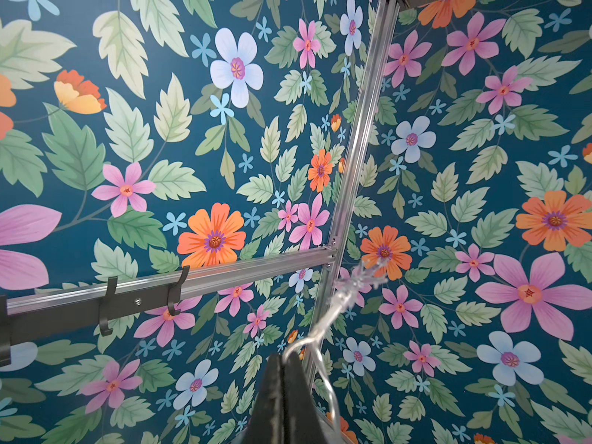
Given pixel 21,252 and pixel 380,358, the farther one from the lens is pixel 380,358.
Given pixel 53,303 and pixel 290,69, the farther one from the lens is pixel 290,69.
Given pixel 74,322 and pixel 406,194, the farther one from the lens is pixel 406,194.
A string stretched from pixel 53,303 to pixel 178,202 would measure 163 mm.
